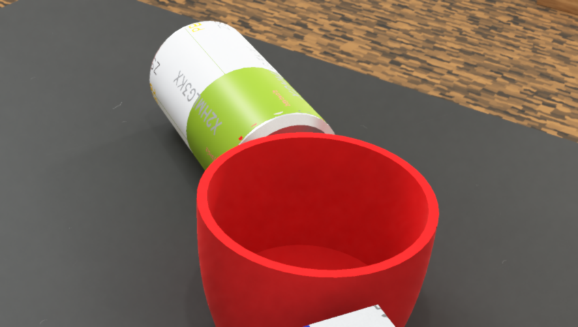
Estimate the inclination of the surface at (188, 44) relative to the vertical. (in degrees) 63
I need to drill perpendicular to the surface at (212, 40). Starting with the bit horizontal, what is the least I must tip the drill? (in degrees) 85
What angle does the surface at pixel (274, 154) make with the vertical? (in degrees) 1
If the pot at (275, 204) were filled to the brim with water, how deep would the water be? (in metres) 0.062
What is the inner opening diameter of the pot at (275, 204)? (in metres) 0.097
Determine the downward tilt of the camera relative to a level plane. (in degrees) 34
